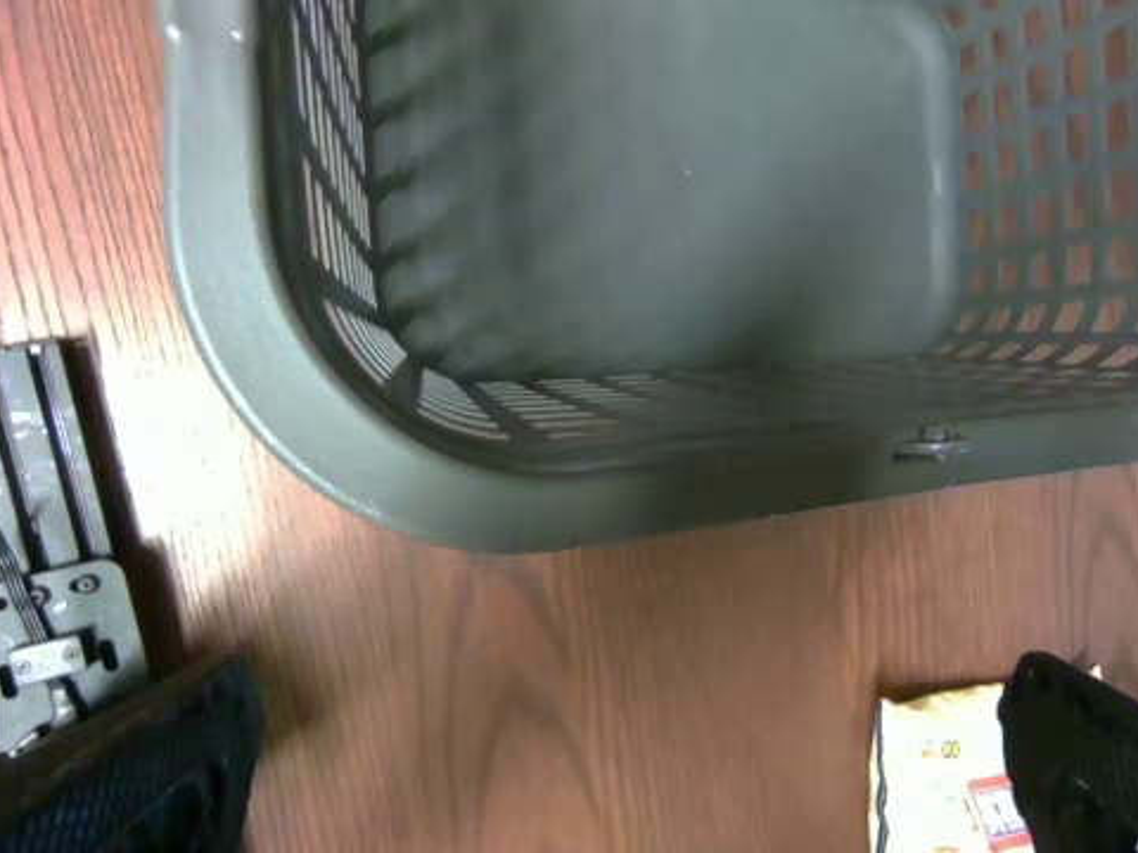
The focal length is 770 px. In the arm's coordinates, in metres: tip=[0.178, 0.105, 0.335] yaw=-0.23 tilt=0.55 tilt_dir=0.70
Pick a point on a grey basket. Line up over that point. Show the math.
Grey basket: at (653, 264)
Spot straight below the gripper: (493, 569)
Error right in the picture ≈ 0.132 m
Error up in the picture ≈ 0.118 m
Picture right, in the arm's axes = (cos(yaw), sin(yaw)) = (cos(-0.23), sin(-0.23)) = (0.974, -0.228)
Picture up, in the arm's axes = (-sin(yaw), cos(yaw)) = (0.228, 0.974)
Move = error right × picture right + error up × picture up = 0.132 × (0.974, -0.228) + 0.118 × (0.228, 0.974) = (0.155, 0.085) m
Target = tip + move = (0.178, 0.105) + (0.155, 0.085) = (0.333, 0.190) m
Length of the move = √(0.155² + 0.085²) = 0.177 m
Lined up to begin with (within 0.02 m)? 0.177 ≥ 0.02, so no
